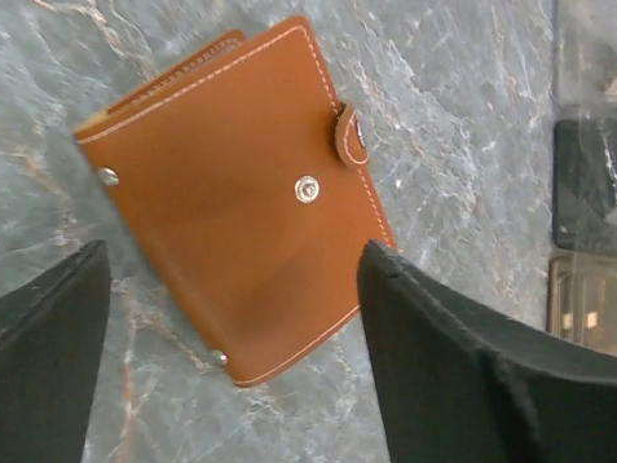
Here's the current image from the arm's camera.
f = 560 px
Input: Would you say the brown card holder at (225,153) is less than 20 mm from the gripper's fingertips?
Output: nope
